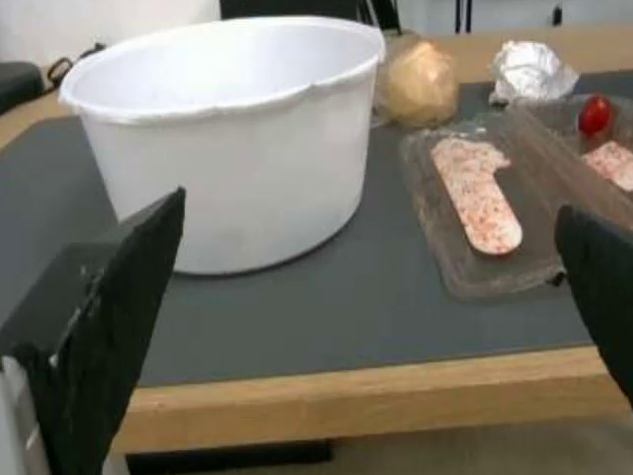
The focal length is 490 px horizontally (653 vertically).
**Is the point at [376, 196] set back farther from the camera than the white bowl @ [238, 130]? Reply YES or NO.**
YES.

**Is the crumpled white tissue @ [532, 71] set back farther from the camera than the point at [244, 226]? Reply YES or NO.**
YES.

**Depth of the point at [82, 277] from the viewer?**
Roughly 9.0 cm.

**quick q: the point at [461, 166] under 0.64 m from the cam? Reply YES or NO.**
YES.

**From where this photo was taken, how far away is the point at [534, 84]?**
Roughly 50.2 cm.

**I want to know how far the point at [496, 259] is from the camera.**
Roughly 30.6 cm.

